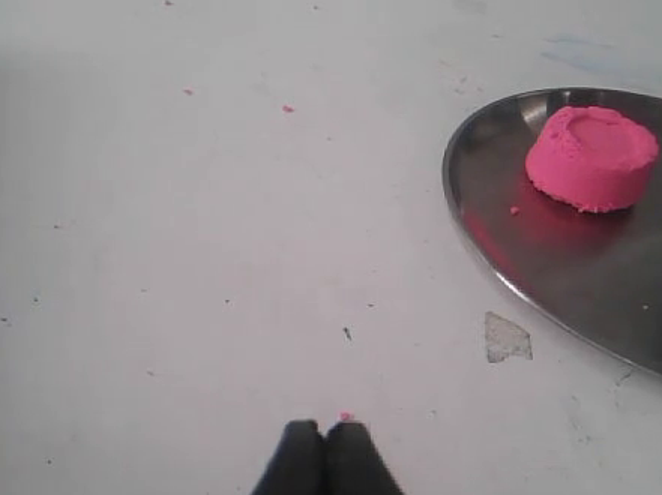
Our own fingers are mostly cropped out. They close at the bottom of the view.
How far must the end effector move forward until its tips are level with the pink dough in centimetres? I'd say 29.1 centimetres.
